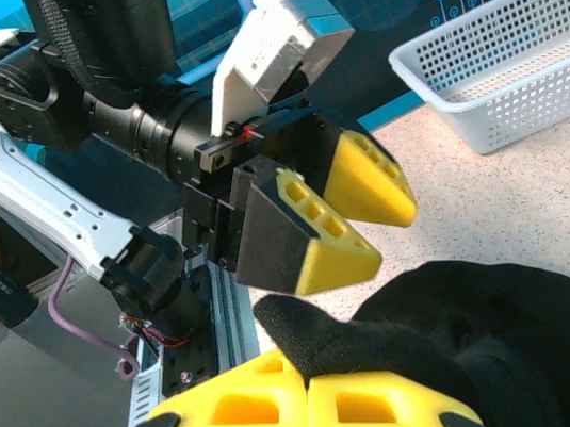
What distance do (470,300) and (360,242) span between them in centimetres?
21.5

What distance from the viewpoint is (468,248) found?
1.467 feet

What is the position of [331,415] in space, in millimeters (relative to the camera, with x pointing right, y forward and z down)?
(7, 62, 30)

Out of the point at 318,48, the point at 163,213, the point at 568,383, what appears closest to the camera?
the point at 318,48

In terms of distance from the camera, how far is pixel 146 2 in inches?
7.79

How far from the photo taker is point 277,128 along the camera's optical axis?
0.215 m

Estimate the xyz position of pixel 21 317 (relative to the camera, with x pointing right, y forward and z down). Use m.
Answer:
(-0.463, 0.747, 0.184)

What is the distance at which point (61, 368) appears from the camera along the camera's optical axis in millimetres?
610

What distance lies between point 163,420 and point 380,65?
0.773 meters

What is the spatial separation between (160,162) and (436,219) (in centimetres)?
36.6

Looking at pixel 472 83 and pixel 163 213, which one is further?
pixel 163 213

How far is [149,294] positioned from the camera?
459 millimetres

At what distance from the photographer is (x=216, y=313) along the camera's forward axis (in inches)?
21.65

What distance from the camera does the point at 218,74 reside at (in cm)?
19.7

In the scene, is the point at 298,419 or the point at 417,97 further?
the point at 417,97

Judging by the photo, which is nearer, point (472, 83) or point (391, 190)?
point (391, 190)

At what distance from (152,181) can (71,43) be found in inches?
23.20

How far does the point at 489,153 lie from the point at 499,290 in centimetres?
26.9

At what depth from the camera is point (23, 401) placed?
0.592 m

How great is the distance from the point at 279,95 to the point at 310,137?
53 millimetres

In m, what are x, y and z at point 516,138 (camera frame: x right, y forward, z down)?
(0.299, 0.525, -0.097)

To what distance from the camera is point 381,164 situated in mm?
238

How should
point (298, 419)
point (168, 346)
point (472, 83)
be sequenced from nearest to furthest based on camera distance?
point (298, 419)
point (168, 346)
point (472, 83)
